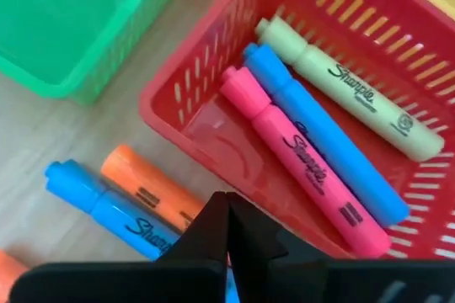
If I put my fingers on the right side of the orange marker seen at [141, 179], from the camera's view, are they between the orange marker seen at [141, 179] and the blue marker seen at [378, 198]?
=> yes
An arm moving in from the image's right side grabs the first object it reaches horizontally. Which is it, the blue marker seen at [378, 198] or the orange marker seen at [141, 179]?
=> the blue marker
